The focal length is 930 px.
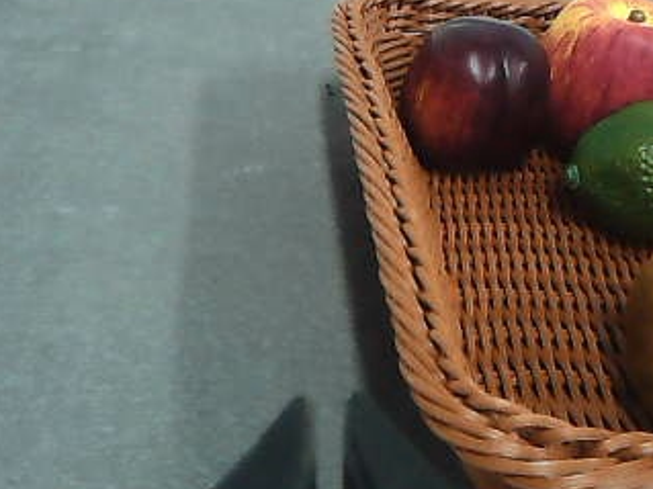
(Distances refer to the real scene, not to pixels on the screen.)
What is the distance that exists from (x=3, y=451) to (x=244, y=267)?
112mm

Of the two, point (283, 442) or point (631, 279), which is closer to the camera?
point (283, 442)

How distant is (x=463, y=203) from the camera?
380 mm

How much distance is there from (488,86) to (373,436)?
0.916ft

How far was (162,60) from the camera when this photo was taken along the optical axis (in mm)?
484

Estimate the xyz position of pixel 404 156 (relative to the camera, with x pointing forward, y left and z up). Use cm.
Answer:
(32.3, -2.7, 3.1)

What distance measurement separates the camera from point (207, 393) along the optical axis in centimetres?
29.0

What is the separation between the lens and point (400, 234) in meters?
0.267

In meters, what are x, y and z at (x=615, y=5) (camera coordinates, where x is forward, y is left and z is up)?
(0.393, -0.123, 0.102)

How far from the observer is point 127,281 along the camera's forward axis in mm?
331

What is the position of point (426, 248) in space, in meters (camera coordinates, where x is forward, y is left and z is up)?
(0.261, -0.028, -0.001)

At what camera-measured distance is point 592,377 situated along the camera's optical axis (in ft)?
0.990

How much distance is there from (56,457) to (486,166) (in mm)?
213

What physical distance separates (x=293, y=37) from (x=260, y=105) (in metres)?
0.091

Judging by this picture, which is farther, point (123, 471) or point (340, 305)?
point (340, 305)

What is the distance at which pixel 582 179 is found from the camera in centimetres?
35.6

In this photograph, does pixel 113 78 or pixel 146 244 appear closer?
pixel 146 244

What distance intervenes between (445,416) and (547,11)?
0.277 meters

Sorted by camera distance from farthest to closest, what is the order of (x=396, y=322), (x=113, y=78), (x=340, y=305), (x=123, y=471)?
(x=113, y=78) > (x=340, y=305) > (x=123, y=471) > (x=396, y=322)

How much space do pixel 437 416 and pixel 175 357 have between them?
0.117 metres

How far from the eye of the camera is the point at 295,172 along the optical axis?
40.4 cm

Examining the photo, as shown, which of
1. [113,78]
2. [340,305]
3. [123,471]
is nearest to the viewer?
[123,471]

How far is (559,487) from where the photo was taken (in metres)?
0.203
